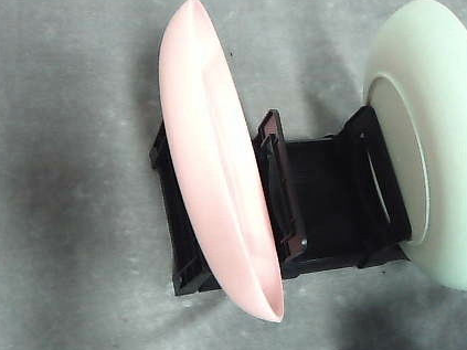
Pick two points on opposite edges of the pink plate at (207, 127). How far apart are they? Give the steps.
True span: about 16.6 cm
Edge pixels: (176, 11), (252, 314)
Apparent span = sqrt((252 - 176)^2 + (314 - 11)^2) = 312 px
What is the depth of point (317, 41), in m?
0.486
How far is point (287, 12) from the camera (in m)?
0.487
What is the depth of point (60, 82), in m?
0.411
